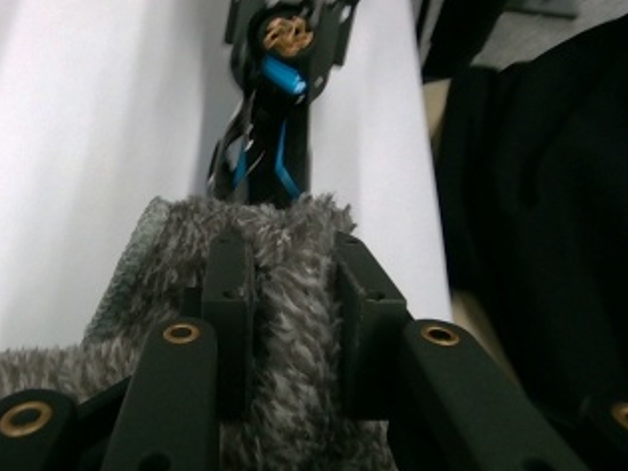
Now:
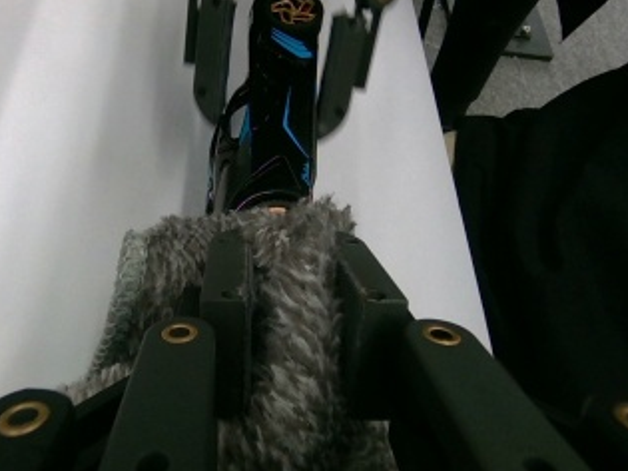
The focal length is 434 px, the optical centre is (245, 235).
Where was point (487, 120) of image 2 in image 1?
[483, 73]
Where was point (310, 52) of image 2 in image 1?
moved
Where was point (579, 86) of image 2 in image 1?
[577, 39]
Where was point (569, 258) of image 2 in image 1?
[540, 201]
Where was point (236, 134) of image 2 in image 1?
moved
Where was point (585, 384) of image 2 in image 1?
[541, 314]
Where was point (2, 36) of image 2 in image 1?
out of view
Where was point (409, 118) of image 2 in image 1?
[389, 63]
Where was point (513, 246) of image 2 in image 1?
[489, 191]
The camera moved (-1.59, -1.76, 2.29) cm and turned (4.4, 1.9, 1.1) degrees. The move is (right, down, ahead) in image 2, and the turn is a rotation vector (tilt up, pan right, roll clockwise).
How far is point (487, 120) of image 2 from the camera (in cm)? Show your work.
Match in image 1: (483, 73)
Lens distortion: small
Without the rotation = (483, 73) rotated by (-4.4, -1.9, -1.1) degrees = (456, 108)
Shift in x = 456 - 487 = -31 px
Pixels from centre = 456 - 245 = 211 px
Depth = (focal length * move right - pixels from centre * move ahead) / shift = (434 * (-1.59) - 211 * 2.29) / (-31) = (-690.06 - 483.19) / (-31) = -1173.25 / (-31) = 37.8 cm
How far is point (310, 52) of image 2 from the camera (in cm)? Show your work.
Match in image 1: it moved, so can't triangulate
Depth ~ 14.2 cm
